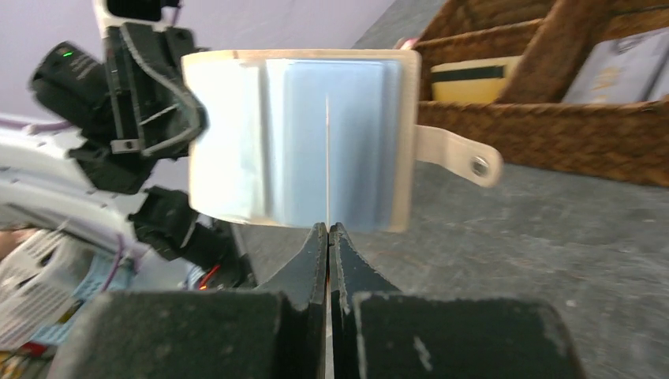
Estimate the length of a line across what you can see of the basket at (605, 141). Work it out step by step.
Real size ≈ 12.3 cm
Opposite edges: (541, 20), (541, 167)
Size in pixels = 167 - 20 = 147 px
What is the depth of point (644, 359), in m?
0.190
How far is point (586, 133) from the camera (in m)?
0.230
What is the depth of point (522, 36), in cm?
30.6
